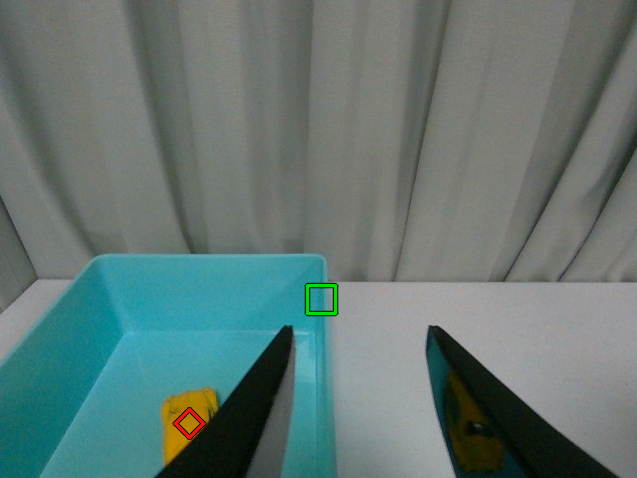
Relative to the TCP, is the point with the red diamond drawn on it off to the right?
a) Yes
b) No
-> b
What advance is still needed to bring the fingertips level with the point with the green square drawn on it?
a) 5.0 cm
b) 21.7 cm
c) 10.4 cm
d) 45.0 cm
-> b
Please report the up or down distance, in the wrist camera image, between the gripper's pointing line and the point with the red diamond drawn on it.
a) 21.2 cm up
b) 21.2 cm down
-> b
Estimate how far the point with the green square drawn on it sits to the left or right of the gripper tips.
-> 0.5 cm left
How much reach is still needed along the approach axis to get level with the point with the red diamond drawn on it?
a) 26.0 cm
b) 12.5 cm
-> b
